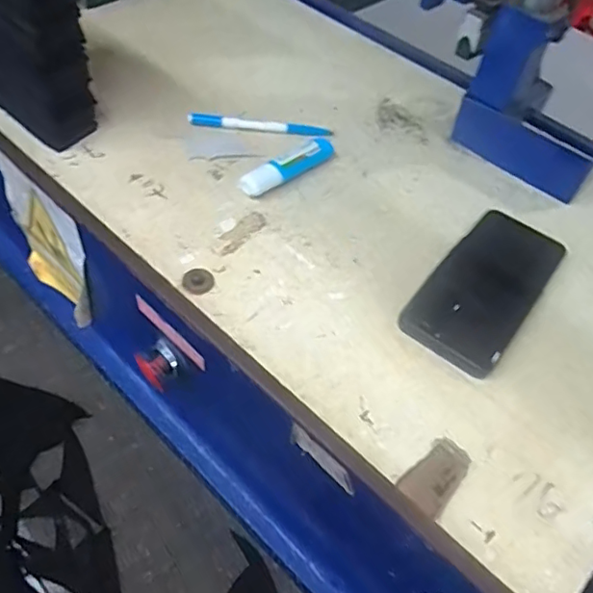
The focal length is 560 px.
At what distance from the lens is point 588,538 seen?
0.334 meters

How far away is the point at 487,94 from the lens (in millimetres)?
532

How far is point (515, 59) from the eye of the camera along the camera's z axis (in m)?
0.505

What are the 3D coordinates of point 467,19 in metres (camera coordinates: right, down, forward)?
(0.155, -0.251, 0.511)

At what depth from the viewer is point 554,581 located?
0.318 metres

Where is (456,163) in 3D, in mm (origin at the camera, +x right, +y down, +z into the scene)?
(157, -130, 551)

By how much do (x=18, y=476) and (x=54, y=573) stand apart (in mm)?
112

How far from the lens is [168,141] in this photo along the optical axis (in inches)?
20.70

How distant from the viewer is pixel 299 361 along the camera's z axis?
390mm

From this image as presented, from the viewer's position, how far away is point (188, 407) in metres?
0.551

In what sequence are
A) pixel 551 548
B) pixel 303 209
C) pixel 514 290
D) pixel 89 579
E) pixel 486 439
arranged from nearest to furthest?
pixel 551 548 → pixel 486 439 → pixel 514 290 → pixel 303 209 → pixel 89 579

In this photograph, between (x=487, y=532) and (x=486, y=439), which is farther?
(x=486, y=439)

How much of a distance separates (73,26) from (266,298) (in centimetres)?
26.4

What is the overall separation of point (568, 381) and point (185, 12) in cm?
57.8

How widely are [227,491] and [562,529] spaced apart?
29.3 cm

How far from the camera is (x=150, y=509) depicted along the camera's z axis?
597 millimetres

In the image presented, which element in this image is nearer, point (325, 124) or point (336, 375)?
point (336, 375)

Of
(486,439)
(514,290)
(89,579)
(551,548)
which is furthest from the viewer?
(89,579)

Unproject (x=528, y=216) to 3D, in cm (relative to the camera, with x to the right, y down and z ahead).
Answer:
(20.6, -7.2, 50.1)

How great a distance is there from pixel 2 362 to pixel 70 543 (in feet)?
0.814

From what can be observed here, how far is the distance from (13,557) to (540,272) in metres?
0.569

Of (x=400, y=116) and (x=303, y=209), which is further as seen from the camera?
(x=400, y=116)

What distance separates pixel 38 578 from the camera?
1.798 feet
